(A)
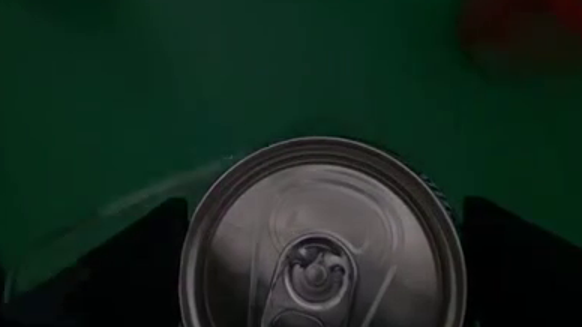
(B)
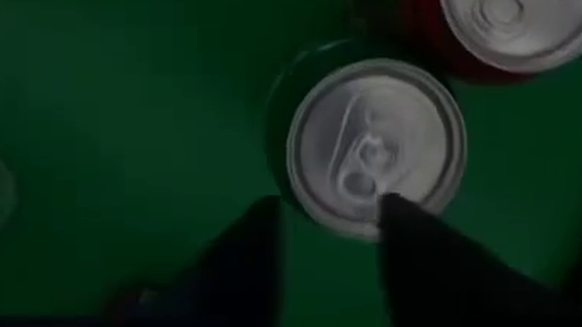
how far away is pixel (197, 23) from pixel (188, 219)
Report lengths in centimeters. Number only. 11.2
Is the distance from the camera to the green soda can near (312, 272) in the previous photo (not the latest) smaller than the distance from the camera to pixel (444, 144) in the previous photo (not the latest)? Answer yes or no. Yes.
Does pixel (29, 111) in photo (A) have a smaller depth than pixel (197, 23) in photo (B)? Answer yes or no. No.
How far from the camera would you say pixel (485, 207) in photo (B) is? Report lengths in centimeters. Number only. 30.0
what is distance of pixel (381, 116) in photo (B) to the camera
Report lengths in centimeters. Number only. 15.3
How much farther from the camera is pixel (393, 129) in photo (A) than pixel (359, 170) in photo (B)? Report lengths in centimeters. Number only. 14.9
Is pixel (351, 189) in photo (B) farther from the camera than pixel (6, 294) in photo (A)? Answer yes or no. No.
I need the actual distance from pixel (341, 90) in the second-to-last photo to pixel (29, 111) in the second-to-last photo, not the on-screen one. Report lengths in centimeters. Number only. 20.2
